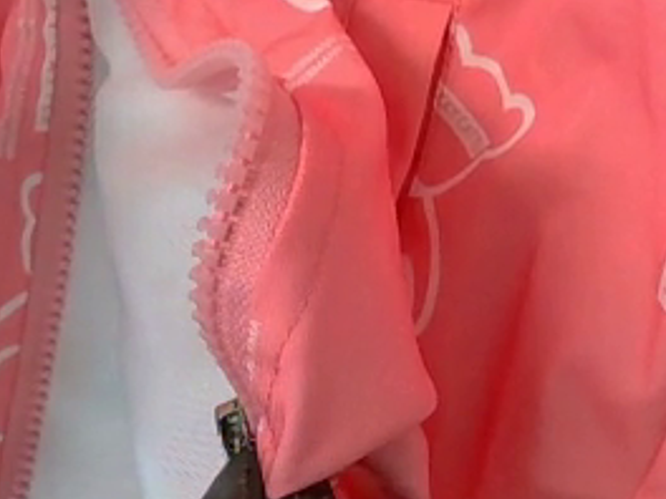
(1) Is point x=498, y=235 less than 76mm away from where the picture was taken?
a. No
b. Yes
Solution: a
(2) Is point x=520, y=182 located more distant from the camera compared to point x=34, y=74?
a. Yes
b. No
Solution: b
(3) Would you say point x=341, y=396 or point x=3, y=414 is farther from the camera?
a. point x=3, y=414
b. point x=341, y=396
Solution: a
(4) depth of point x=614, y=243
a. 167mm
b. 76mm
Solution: a
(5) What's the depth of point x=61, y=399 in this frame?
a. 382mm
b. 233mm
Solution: b
